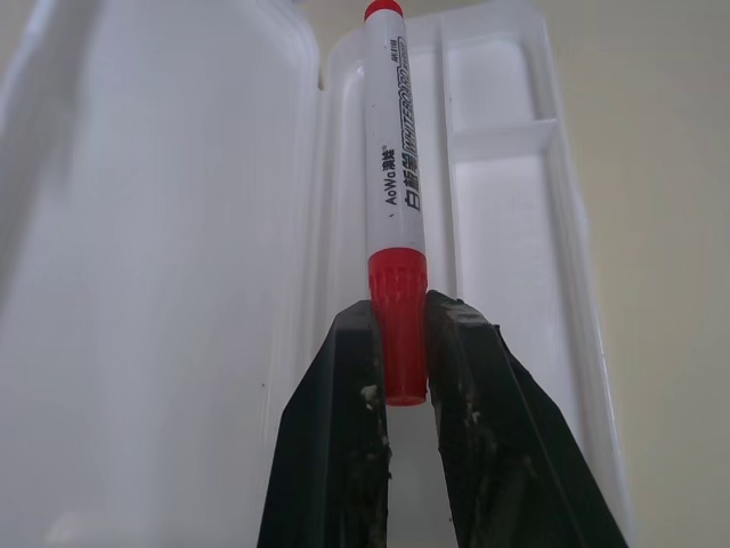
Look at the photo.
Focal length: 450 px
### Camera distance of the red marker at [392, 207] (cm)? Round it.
11 cm.

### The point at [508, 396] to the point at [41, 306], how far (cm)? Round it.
roughly 9 cm

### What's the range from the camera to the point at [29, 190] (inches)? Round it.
Around 4 in.

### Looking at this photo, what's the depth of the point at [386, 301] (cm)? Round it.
Depth: 10 cm.

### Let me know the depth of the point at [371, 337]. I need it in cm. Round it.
8 cm or so.

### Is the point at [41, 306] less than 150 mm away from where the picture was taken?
Yes

